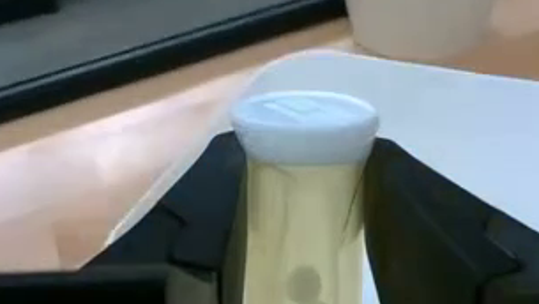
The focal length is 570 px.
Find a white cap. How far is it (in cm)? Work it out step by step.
Pixel: (303, 128)
Edge pixels: (234, 129), (377, 129)
Span in the image = 377 − 234 = 143 px
True span ≈ 2.5 cm
Distance = focal length × true span ÷ span in the image = 570 × 2.5 ÷ 143 = 10.0 cm
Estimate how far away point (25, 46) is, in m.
2.475
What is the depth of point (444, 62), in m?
0.378
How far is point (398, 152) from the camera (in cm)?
9.9
